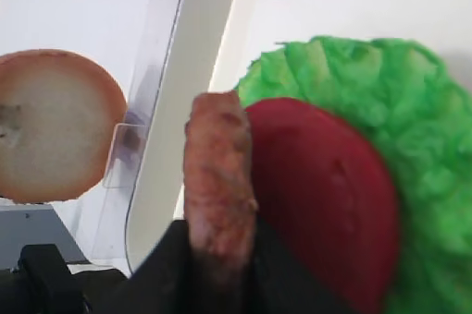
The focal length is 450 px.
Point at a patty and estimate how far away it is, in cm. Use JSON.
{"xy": [219, 171], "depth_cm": 10.1}
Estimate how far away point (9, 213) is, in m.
0.86
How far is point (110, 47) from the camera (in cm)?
33.1
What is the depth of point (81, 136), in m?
0.27
